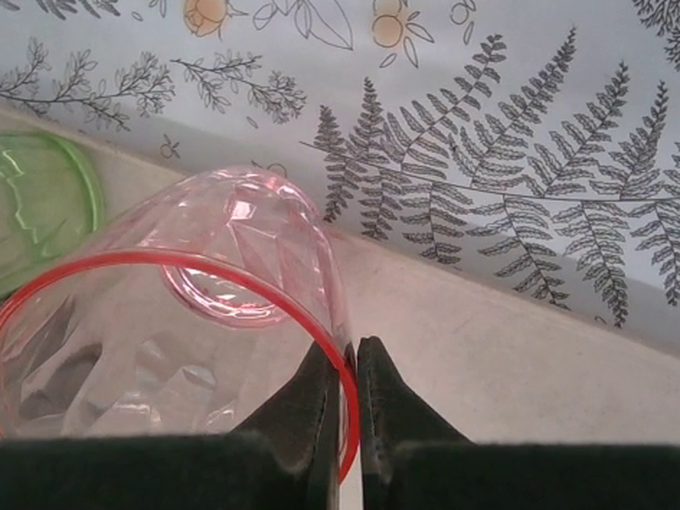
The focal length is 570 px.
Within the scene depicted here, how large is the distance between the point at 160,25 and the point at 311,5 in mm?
65

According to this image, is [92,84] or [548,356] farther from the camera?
[92,84]

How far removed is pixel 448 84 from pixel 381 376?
116mm

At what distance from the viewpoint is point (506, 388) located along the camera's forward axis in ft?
0.669

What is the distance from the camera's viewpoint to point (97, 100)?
247 mm

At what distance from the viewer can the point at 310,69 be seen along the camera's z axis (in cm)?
20.5

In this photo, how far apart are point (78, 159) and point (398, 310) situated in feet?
0.499

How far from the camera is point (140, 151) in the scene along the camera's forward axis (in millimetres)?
244

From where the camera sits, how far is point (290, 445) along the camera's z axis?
76 mm

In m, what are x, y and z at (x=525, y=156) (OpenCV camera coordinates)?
(0.061, -0.032, 0.184)

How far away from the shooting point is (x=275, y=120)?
21.6 cm

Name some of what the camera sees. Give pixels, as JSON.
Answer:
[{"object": "pink glass", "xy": [170, 319]}]

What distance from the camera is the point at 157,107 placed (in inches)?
9.27

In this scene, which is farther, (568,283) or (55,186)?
(55,186)

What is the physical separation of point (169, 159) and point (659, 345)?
198 mm

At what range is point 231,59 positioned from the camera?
0.711ft

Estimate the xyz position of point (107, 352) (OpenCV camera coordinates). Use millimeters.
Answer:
(-66, 28, 162)

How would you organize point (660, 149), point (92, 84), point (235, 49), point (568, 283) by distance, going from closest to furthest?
1. point (660, 149)
2. point (568, 283)
3. point (235, 49)
4. point (92, 84)
